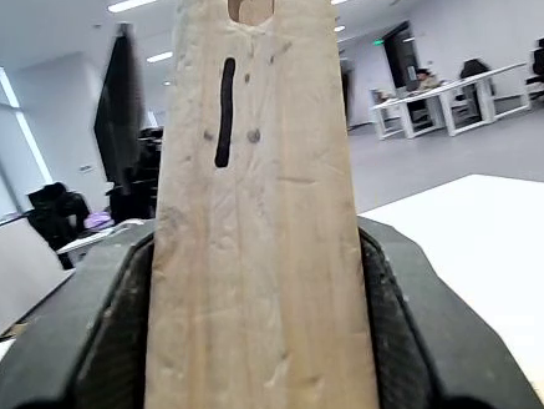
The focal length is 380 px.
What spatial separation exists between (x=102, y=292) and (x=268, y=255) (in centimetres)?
3.0

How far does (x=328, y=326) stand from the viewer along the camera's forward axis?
2.68 inches

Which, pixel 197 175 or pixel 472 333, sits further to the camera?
pixel 197 175

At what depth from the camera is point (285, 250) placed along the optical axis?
7.2 cm

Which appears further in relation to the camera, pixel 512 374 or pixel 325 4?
pixel 325 4

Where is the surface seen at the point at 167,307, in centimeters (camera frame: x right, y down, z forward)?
(-1.9, 1.9, 6.9)

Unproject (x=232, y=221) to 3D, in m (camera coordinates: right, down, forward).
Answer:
(-0.008, 0.003, 0.074)

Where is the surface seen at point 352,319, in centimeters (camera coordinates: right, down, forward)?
(1.4, 2.1, 6.9)

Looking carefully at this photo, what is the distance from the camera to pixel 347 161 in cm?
7.8

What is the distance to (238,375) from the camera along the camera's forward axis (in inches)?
2.56

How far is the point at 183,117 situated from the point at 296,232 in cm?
3.5

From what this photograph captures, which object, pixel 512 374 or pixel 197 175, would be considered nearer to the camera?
pixel 512 374

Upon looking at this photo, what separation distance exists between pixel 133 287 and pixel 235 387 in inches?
0.97

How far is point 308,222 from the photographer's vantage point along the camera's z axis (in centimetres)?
7.4

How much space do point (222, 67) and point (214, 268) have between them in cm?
4.5

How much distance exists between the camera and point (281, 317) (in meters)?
0.068

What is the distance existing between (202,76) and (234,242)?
0.039m

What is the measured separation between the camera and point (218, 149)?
0.079 m

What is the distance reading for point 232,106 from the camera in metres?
0.082

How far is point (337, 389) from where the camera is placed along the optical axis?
6.5 cm
